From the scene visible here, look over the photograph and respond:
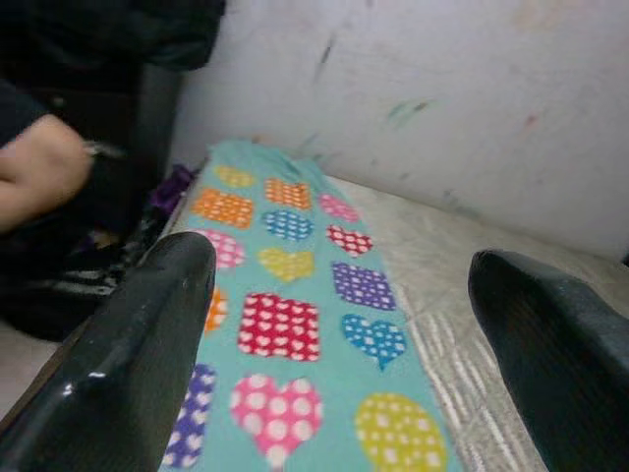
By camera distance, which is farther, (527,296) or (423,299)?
(423,299)

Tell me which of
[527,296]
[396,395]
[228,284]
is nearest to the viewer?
[527,296]

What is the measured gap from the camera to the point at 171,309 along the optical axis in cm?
6.9

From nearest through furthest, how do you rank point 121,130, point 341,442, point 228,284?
1. point 341,442
2. point 228,284
3. point 121,130

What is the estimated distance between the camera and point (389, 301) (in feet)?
2.66

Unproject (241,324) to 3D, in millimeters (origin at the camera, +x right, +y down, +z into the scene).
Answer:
(-121, 139, 620)

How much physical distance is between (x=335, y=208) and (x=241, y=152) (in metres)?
0.33

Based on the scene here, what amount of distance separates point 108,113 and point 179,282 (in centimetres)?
95.7

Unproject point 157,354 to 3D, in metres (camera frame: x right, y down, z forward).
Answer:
(-0.026, 0.020, 0.065)

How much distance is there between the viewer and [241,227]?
2.772ft

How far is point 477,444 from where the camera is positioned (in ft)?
1.88

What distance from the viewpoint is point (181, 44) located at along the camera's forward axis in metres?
0.84

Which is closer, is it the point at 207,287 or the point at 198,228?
the point at 207,287

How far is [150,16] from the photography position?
2.588 ft

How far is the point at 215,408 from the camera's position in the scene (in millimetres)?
486

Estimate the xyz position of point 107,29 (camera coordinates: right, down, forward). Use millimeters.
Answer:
(-416, -400, 781)

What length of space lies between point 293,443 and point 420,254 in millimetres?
674

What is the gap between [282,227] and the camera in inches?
35.51

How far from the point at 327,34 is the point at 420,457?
108.8cm

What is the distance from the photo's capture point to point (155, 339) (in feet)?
0.21

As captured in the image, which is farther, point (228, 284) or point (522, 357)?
point (228, 284)

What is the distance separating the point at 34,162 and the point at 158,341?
2.431 feet

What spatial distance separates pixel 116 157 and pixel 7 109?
0.32 m
